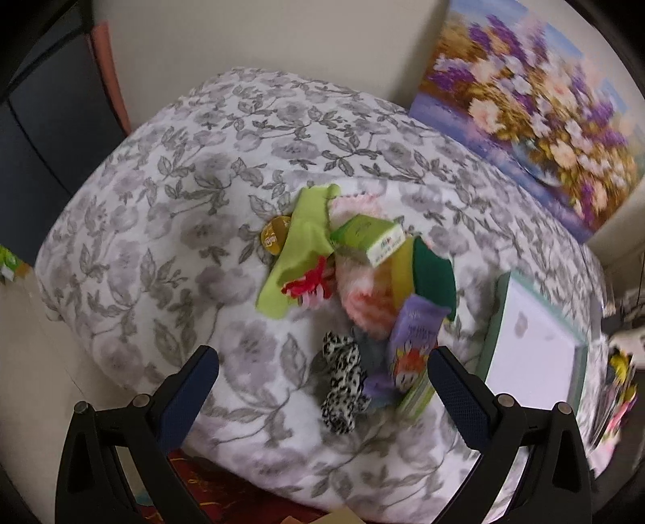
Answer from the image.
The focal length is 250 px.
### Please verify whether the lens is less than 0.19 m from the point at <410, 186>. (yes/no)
No.

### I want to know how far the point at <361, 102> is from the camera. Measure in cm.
42.9 cm from the camera.

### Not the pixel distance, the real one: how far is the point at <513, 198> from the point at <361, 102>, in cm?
Just about 38.2 cm.

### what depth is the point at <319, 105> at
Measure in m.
The camera is 0.407 m from the point at <319, 105>.

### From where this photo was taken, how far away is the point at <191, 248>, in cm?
About 26.9 cm.

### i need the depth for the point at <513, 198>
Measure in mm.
Depth: 381 mm.

